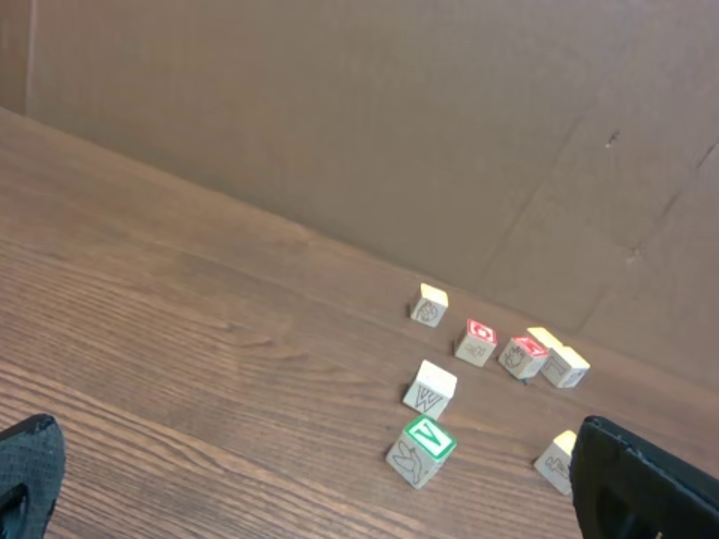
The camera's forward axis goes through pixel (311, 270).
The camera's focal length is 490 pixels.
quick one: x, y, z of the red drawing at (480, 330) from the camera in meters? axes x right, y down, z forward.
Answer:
(0.168, 0.059, 0.482)
